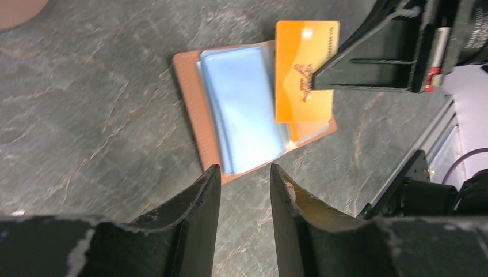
### If a vertical line through the gripper splits the frame and I delete the piece lacking the brown wallet, is it the left or right piece that gets deleted?
right

### To carry something from the orange card located at (307, 38) over to the brown wallet, which direction in the camera image does the arm travel, right or left?
left

